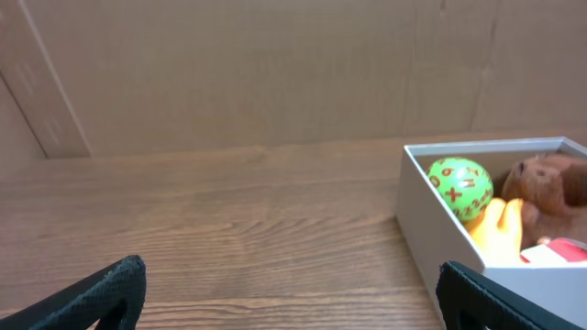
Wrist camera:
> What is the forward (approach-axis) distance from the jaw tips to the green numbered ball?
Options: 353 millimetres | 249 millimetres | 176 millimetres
176 millimetres
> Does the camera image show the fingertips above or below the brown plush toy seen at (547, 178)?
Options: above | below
below
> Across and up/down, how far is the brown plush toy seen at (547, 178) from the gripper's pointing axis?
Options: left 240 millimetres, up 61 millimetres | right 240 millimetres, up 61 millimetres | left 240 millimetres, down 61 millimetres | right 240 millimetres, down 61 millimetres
right 240 millimetres, down 61 millimetres
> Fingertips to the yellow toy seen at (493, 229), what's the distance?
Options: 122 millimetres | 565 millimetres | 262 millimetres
262 millimetres
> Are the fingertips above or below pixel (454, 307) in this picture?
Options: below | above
above
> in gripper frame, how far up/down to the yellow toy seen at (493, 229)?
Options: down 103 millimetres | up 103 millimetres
down 103 millimetres
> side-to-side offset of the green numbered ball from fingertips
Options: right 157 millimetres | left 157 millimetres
right 157 millimetres
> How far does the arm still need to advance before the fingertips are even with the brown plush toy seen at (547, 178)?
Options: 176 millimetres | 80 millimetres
176 millimetres
